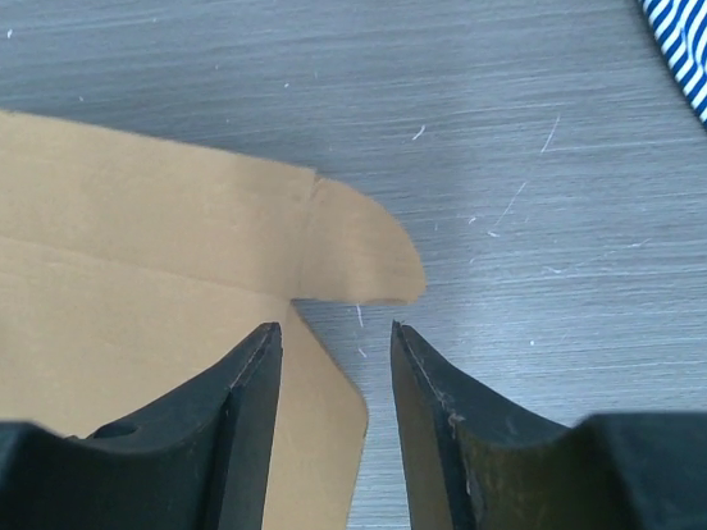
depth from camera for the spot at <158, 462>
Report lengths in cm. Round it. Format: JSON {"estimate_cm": 5}
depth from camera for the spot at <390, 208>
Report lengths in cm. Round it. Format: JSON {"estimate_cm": 36}
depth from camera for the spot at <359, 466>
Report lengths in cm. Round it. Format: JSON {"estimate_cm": 35}
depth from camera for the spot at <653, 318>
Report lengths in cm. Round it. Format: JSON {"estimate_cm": 35}
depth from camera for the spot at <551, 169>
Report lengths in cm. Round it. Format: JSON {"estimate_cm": 36}
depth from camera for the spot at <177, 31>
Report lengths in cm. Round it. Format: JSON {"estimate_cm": 37}
